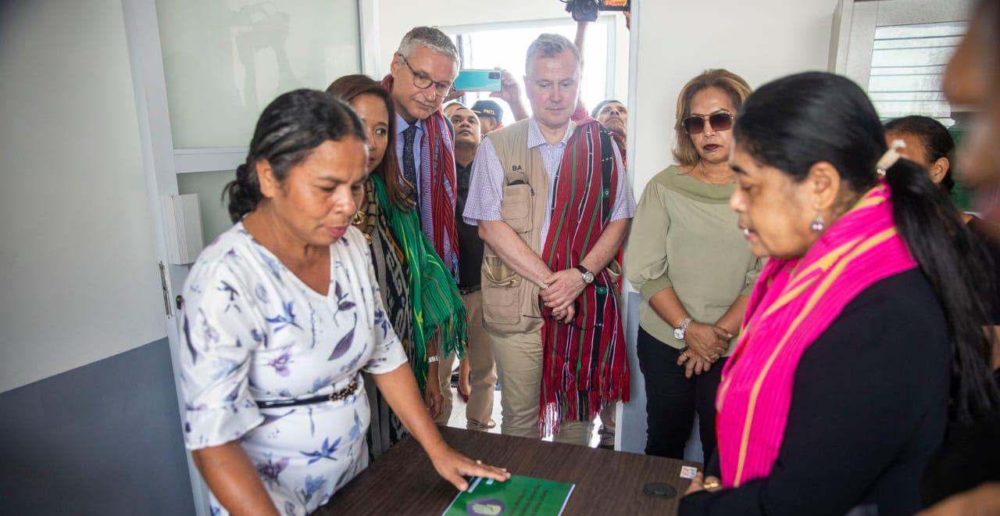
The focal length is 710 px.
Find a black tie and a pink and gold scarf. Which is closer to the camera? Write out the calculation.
Black tie: pixel (409, 155), depth ≈ 180.9 cm
Pink and gold scarf: pixel (797, 327), depth ≈ 89.1 cm
Compare the depths: 89.1 < 180.9
Closer: pink and gold scarf
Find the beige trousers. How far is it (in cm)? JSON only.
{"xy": [475, 371], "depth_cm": 237.5}
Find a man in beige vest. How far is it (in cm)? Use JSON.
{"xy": [526, 235], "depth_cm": 188.3}
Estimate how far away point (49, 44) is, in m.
1.45
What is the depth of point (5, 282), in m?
1.39
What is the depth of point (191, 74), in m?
1.62
